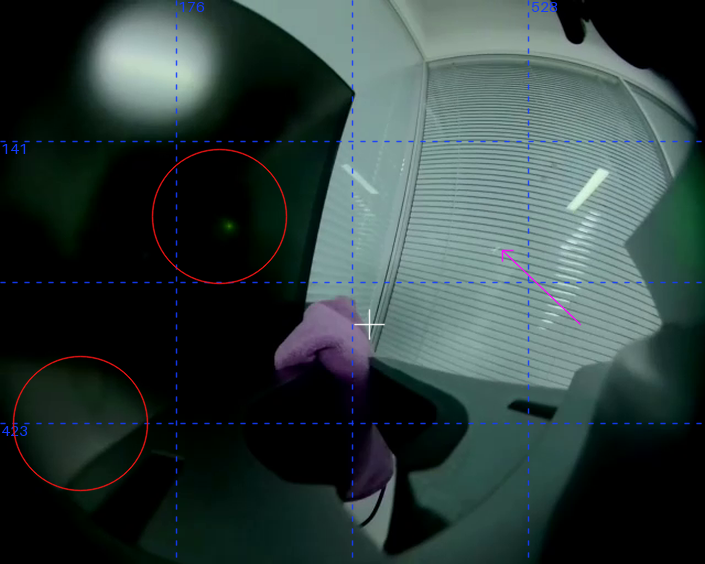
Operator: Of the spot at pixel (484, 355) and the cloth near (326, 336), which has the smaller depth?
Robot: the cloth near (326, 336)
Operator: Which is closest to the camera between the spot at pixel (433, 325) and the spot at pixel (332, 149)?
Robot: the spot at pixel (332, 149)
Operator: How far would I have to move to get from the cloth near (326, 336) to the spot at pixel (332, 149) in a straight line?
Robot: 0.12 m
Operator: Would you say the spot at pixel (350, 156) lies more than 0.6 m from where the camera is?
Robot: nope
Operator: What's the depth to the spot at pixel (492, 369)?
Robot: 0.37 m
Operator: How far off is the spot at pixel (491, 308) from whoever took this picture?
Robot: 0.40 m
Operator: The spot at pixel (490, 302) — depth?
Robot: 0.41 m
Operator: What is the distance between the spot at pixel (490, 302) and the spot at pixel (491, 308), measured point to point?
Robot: 0.02 m
